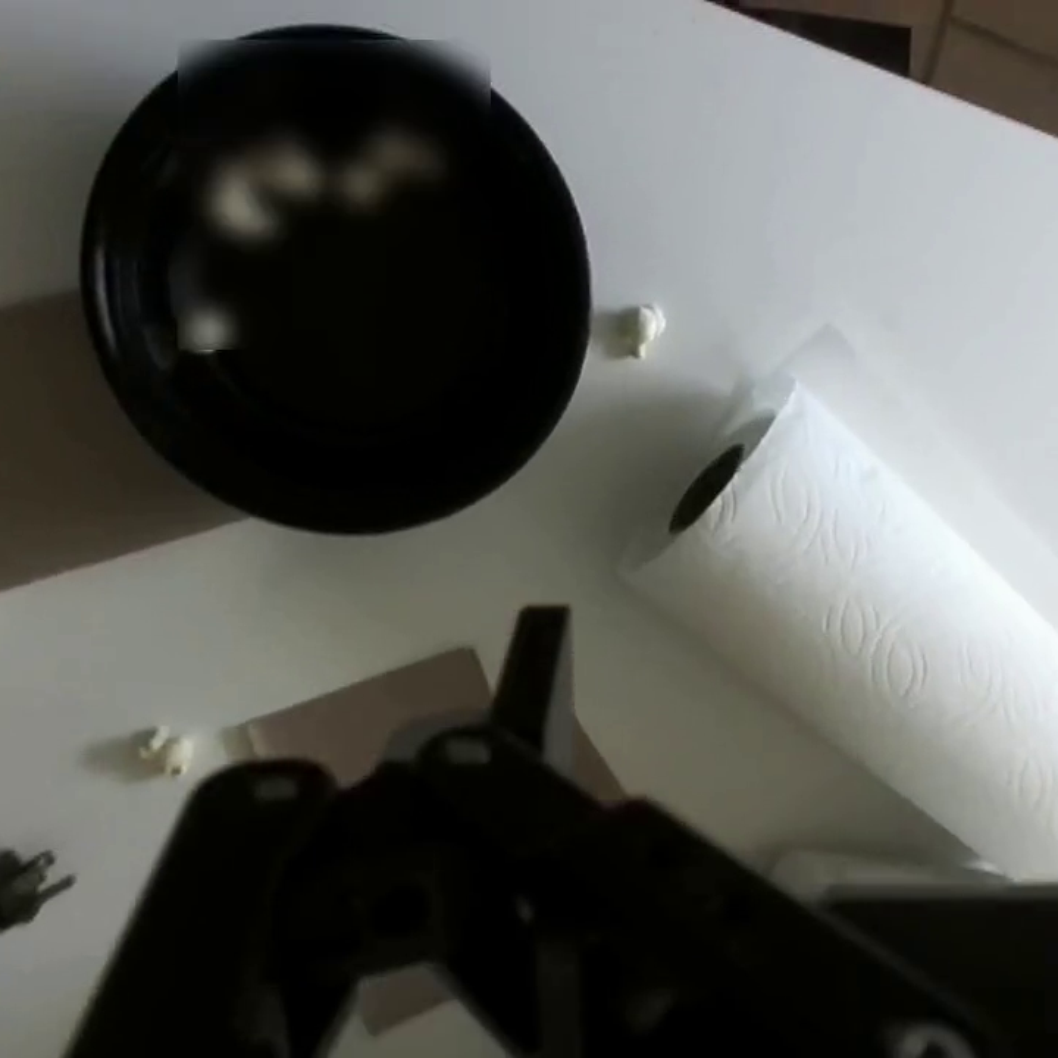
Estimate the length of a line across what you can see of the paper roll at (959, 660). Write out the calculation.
Actual size ≈ 9.9 cm
Edge pixels: (871, 770), (1016, 592)
Apparent size = √((1016 - 871)² + (770 - 592)²) = 230 px
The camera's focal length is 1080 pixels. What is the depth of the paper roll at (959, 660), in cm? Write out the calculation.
Depth = focal length · actual size / apparent size = 1080 · 9.9 / 230 = 46.5 cm
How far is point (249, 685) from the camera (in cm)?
46.6
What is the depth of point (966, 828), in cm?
47.1
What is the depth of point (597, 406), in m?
0.480
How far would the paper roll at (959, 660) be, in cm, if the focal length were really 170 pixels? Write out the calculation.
Depth = focal length · actual size / apparent size = 170 · 9.9 / 230 = 7.3 cm
